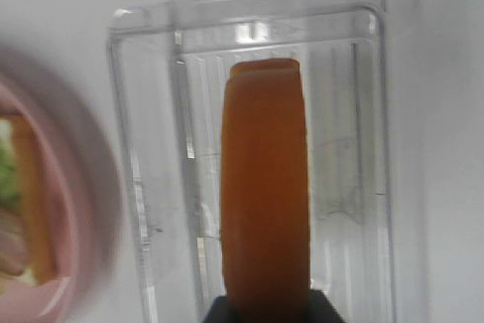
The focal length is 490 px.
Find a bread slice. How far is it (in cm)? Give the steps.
Position in the image: (12, 131)
Edge pixels: (3, 116), (43, 282)
Span in pixels = √((43 − 3)² + (282 − 116)²) = 171 px
Actual span ≈ 10.8 cm
Distance = focal length × actual span / span in pixels = 490 × 10.8 / 171 = 30.9 cm
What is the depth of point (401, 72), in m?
0.262
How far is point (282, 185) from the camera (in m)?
0.100
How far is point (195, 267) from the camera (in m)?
0.317
